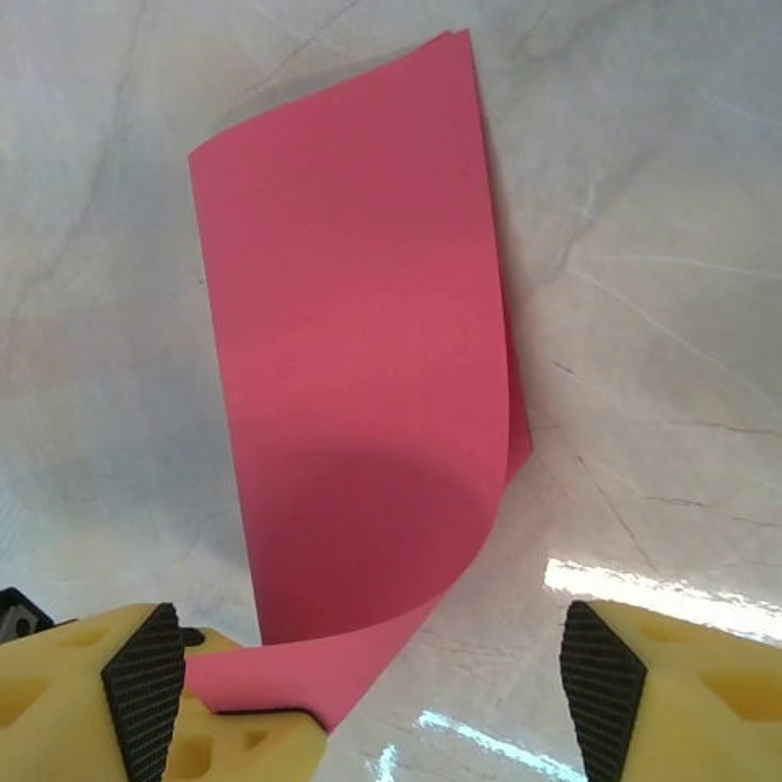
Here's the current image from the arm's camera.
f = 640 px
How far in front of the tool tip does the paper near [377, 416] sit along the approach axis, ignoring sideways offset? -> The paper near [377, 416]: 8.5 centimetres.
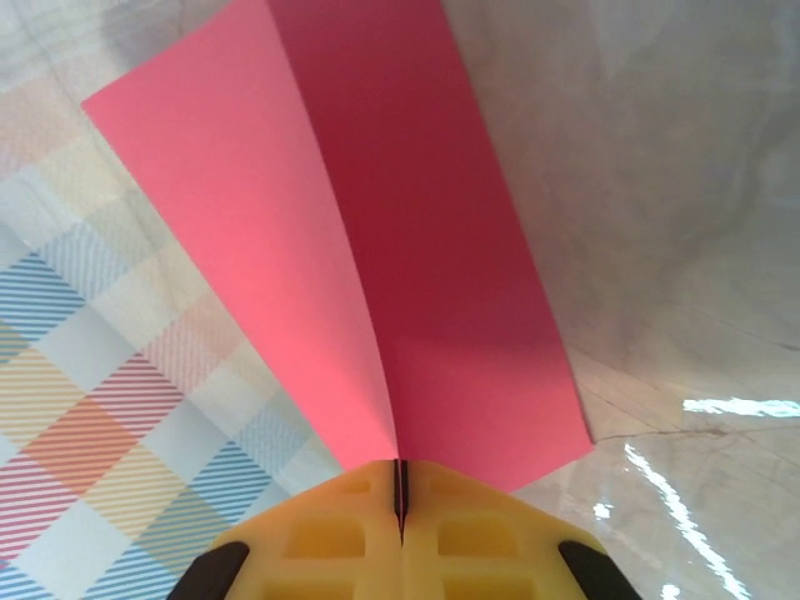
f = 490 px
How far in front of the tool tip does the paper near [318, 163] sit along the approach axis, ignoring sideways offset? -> The paper near [318, 163]: 1.4 centimetres.
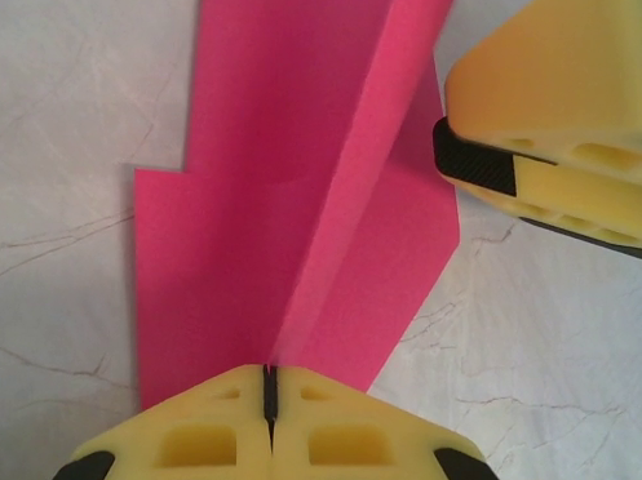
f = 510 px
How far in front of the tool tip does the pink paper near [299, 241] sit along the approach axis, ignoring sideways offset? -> The pink paper near [299, 241]: 2.9 centimetres.
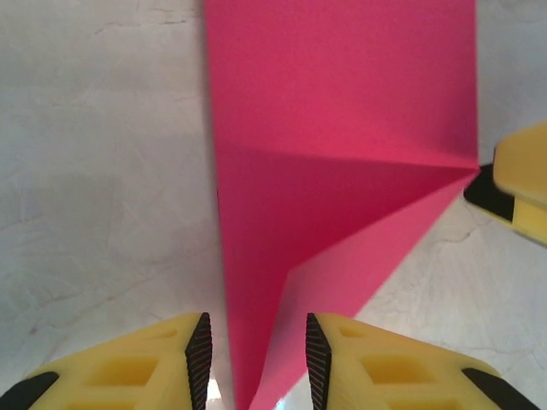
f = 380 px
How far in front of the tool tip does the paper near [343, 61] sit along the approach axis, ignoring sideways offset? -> The paper near [343, 61]: 10.3 centimetres.
